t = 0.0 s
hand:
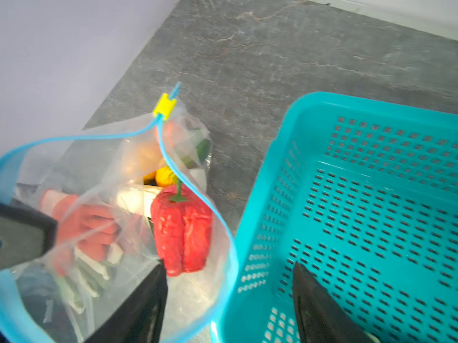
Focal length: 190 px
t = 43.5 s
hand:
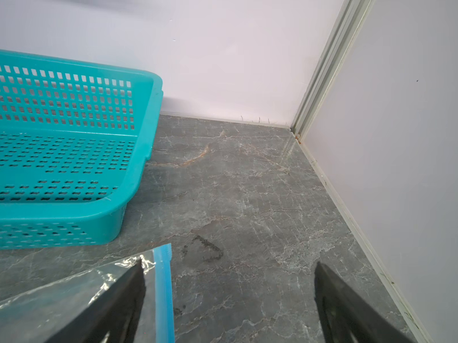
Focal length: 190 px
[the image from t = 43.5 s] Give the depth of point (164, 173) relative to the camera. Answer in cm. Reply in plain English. Estimated at 30.8 cm.
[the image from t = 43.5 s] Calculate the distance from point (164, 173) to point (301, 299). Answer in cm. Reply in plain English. About 24.2 cm, straight-line.
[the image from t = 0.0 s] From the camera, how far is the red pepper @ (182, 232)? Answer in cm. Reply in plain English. Looks like 18.7 cm.
